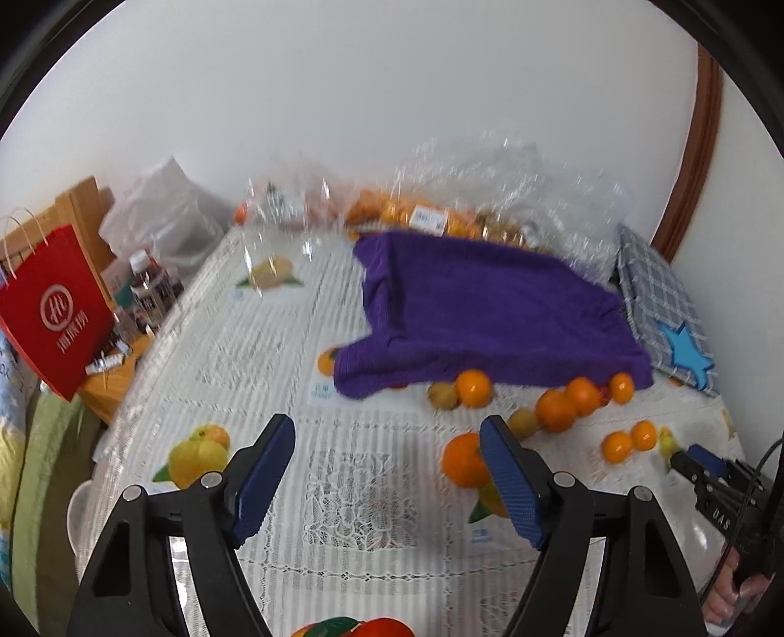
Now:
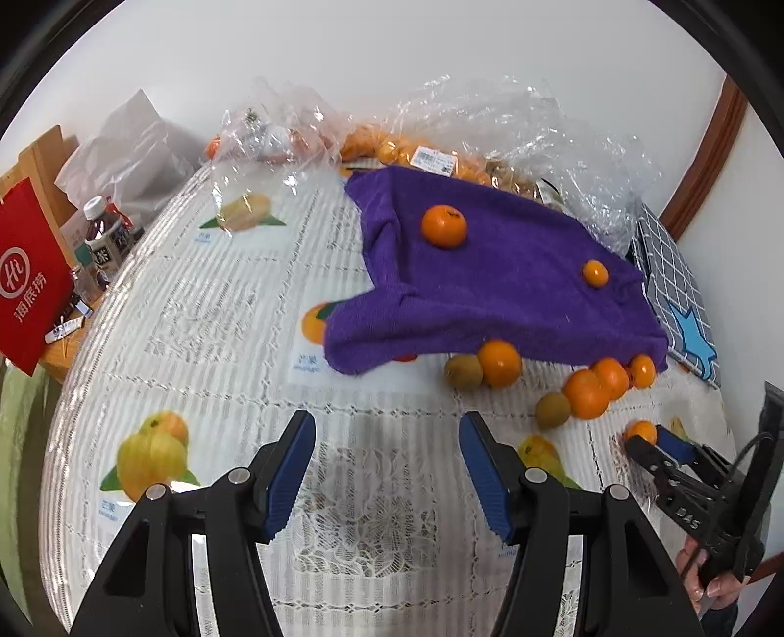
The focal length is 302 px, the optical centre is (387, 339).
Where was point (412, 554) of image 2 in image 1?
[396, 533]
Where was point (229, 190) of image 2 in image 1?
[257, 254]
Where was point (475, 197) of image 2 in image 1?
[463, 251]
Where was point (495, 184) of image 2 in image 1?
[485, 234]
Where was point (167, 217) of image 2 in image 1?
[205, 275]
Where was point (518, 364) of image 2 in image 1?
[488, 388]
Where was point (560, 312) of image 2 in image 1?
[538, 344]
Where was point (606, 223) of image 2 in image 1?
[588, 257]
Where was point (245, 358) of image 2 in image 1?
[275, 387]
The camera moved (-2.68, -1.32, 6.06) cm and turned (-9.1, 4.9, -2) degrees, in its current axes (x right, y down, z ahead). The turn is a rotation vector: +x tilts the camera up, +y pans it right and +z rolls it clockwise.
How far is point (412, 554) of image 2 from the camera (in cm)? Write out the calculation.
Match in image 1: (396, 533)
Lens distortion: too large to triangulate
Depth by eye ≈ 13.2 cm
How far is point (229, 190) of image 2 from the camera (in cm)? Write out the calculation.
Match in image 1: (257, 254)
Lens distortion: too large to triangulate
Depth by eye ≈ 23.9 cm
